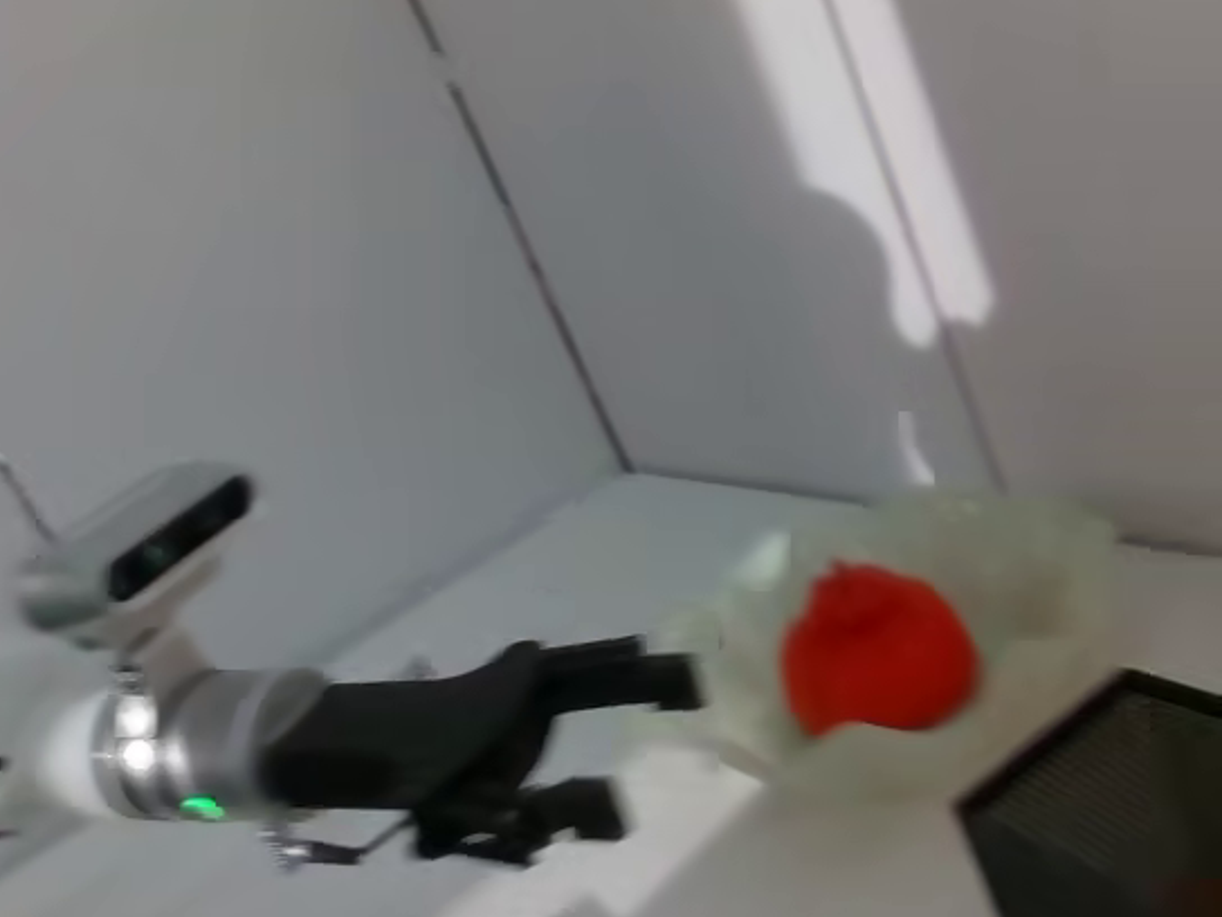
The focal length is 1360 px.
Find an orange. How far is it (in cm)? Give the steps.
Location: (879, 648)
Opposite edges: (781, 652), (972, 640)
Span in pixels = sqrt((972 - 781)^2 + (652 - 640)^2) = 191 px
True span ≈ 8.4 cm
Distance from the camera = focal length * true span / span in pixels = 1360 * 8.4 / 191 = 59.8 cm
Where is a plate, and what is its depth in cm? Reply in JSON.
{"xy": [1009, 547], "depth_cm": 66.0}
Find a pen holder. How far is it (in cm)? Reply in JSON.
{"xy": [1110, 823], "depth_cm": 38.7}
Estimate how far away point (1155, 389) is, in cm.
60.4
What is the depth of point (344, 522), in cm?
100.1
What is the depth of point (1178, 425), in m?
0.60
